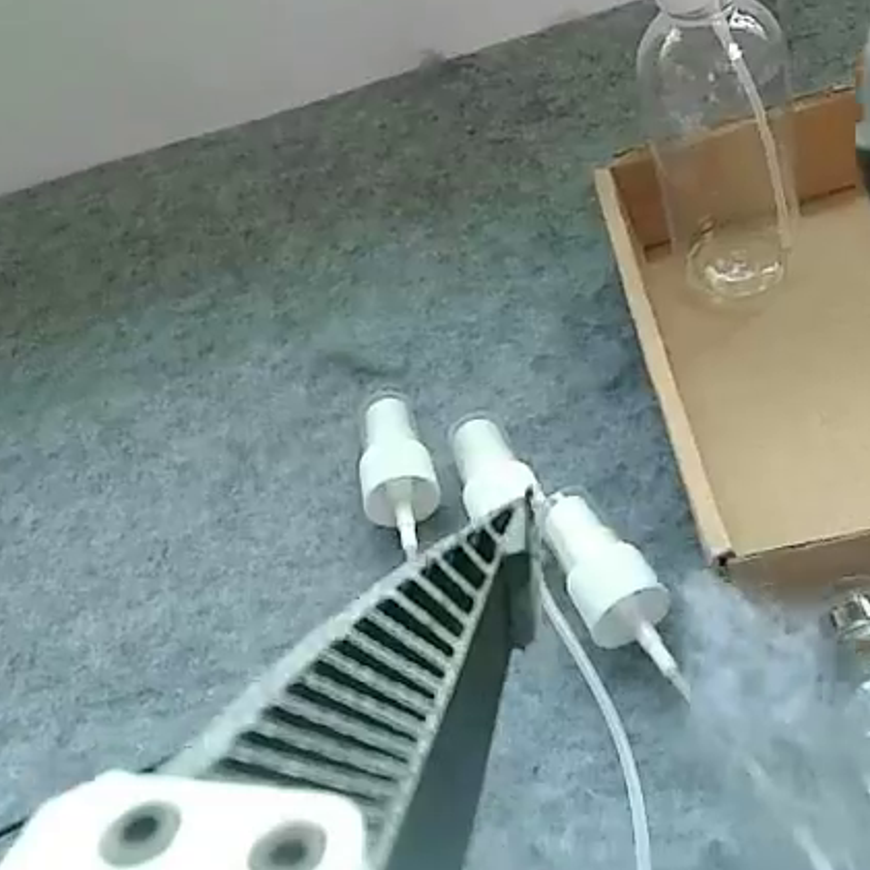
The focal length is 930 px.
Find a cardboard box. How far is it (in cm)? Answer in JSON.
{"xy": [809, 410], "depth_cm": 26.9}
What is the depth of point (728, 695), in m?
0.222
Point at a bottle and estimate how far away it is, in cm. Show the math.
Location: (711, 58)
Edges: (642, 99), (787, 81)
Span in the image = sqrt((787 - 642)^2 + (99 - 81)^2) = 146 px
Physical span: about 4.0 cm
Depth = focal length * physical span / span in the image = 930 * 4.0 / 146 = 25.5 cm
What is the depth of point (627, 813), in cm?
21.5
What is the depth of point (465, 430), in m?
0.278
